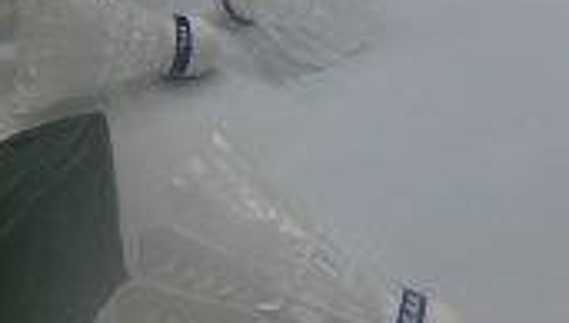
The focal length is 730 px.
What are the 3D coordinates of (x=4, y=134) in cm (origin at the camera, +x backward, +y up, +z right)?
(-28.4, 1.1, -10.1)

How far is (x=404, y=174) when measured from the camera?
0.844 ft

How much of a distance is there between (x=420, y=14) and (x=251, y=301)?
25.0 cm

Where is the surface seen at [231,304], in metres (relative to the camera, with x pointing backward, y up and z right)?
(-0.159, -0.030, -0.010)

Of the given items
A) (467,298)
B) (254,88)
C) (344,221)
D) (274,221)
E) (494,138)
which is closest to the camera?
(274,221)

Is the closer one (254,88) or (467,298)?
(467,298)

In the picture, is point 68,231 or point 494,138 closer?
point 68,231

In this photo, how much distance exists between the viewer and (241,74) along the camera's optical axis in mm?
321

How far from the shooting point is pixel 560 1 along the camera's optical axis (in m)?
0.386

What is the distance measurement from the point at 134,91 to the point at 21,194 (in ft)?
0.795

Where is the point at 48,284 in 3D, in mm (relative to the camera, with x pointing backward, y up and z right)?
(-76, -12, -22)

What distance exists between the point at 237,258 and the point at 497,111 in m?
0.167

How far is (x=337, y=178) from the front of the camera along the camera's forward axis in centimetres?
25.6

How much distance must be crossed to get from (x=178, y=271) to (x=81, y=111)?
0.521ft

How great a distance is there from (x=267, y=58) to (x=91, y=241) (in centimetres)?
25.7

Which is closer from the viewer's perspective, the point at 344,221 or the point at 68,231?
the point at 68,231

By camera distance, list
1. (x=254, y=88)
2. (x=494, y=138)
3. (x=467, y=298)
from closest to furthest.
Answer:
(x=467, y=298), (x=494, y=138), (x=254, y=88)

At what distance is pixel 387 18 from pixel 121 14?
138 millimetres

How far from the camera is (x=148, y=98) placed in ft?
1.003

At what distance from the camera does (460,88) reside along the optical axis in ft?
1.009

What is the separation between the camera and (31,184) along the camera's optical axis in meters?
0.073

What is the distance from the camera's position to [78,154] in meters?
0.080

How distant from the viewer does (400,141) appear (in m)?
0.275
